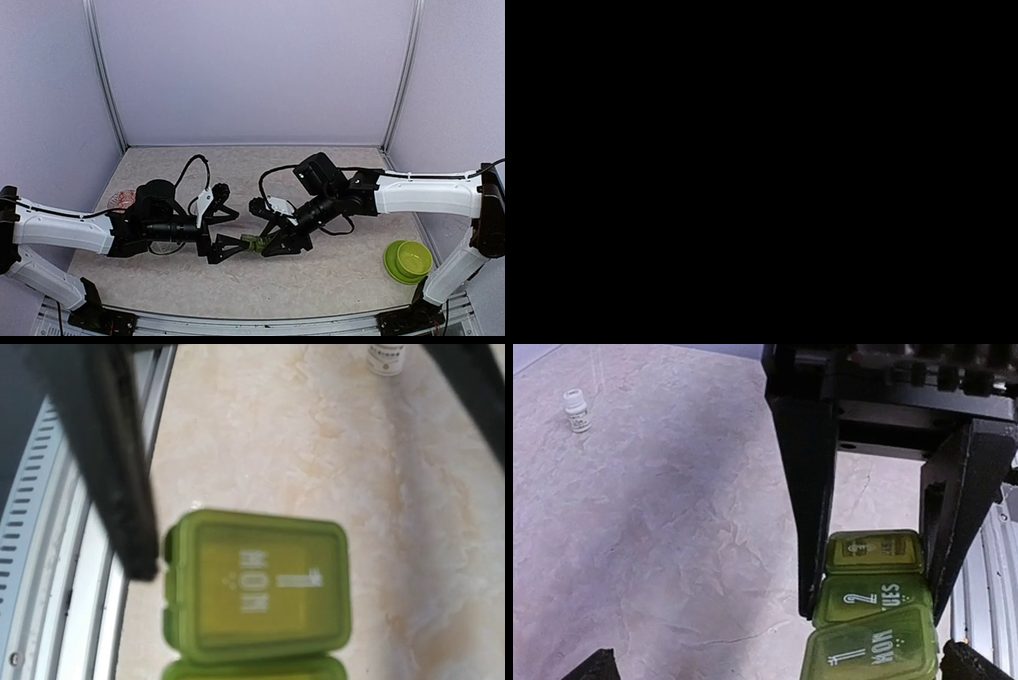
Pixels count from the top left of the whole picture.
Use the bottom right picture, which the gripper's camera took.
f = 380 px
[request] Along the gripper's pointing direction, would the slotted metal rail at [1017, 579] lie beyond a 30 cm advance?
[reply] no
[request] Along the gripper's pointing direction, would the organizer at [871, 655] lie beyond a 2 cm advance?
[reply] no
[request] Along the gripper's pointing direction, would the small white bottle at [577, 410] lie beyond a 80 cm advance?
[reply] no
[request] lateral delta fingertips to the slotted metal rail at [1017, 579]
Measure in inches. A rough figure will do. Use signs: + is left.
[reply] -10
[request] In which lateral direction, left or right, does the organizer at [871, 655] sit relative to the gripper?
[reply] right
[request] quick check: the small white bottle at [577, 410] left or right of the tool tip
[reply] left
